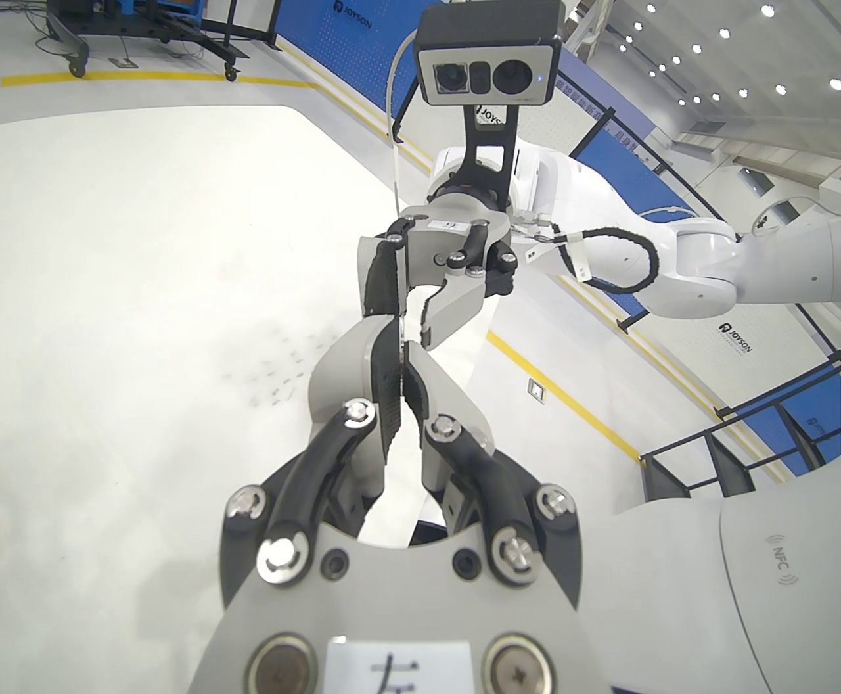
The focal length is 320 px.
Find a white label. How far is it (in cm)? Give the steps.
Location: (436, 223)
Opposite edges: (428, 223), (470, 228)
Span in the image = sqrt((470 - 428)^2 + (228 - 223)^2) = 42 px
Actual span: about 2.5 cm
Depth = focal length * actual span / span in the image = 320 * 2.5 / 42 = 19.0 cm
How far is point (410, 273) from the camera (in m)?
0.205
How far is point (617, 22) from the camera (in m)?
3.718
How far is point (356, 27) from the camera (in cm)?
252.8
